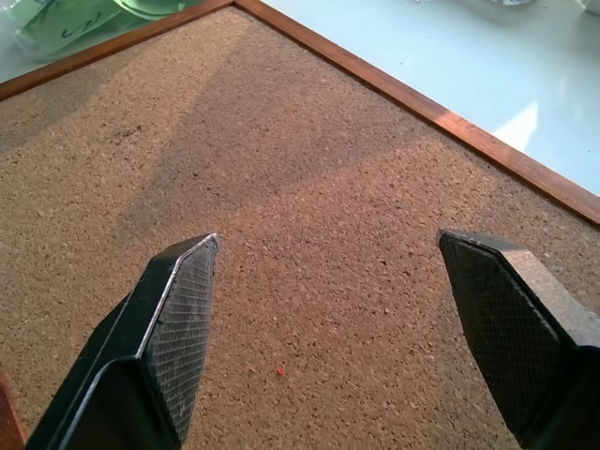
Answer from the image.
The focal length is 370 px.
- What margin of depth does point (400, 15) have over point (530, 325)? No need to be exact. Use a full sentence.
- From the viewpoint, point (400, 15) is farther than point (530, 325) by approximately 26 centimetres.
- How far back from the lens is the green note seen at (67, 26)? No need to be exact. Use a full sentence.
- From the viewpoint of this photo, the green note seen at (67, 26) is 31 centimetres away.
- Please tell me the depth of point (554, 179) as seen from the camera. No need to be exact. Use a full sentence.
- From the lens, point (554, 179) is about 21 centimetres away.
